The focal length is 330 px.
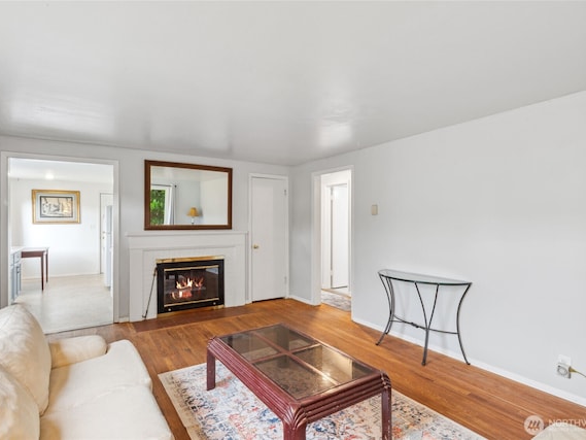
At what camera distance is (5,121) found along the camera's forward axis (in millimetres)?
3049

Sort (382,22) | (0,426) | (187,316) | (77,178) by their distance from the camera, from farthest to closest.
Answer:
(77,178) → (187,316) → (382,22) → (0,426)

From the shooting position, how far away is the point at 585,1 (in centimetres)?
146

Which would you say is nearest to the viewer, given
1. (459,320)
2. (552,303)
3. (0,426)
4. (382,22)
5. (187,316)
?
(0,426)

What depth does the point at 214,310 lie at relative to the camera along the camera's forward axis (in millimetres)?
4831

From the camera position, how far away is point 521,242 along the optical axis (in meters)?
2.73

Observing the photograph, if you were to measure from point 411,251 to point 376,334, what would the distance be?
1.07 m

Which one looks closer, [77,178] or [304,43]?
[304,43]

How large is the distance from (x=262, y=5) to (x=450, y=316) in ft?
10.2

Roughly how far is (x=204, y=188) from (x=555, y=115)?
408 cm

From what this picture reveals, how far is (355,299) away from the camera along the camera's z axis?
171 inches

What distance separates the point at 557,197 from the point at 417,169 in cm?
129

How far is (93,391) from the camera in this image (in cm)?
172

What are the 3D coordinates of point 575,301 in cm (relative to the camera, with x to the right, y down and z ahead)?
(207, 60, 244)

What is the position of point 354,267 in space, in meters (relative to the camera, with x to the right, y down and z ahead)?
(0.82, 0.63, 4.37)

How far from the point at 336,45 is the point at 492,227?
2148 mm

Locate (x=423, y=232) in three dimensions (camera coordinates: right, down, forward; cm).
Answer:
(138, 13, 350)

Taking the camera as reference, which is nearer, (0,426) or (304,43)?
(0,426)

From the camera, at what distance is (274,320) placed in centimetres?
436

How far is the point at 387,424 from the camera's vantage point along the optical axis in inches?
76.1

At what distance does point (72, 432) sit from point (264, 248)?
4.09m

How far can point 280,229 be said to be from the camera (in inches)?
219

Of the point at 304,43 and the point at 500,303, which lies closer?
the point at 304,43
